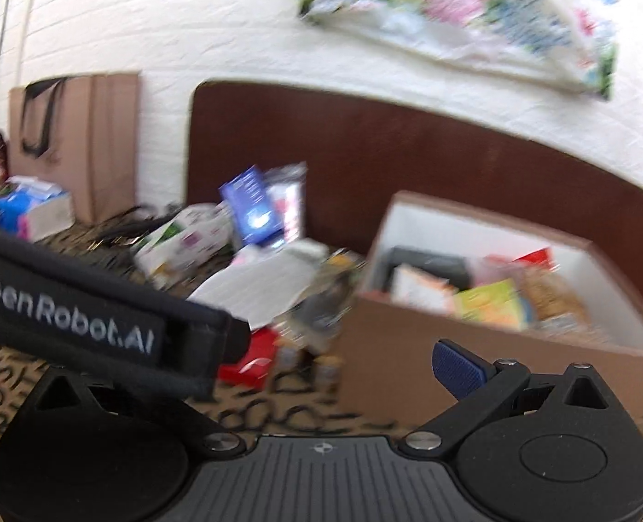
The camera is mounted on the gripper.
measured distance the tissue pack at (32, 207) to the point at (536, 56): 75.6 centimeters
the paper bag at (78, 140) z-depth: 42.7 centimeters
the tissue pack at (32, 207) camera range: 38.8 centimeters
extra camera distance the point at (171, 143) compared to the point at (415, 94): 11.2 centimeters
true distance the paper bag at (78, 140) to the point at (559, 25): 71.0 centimeters
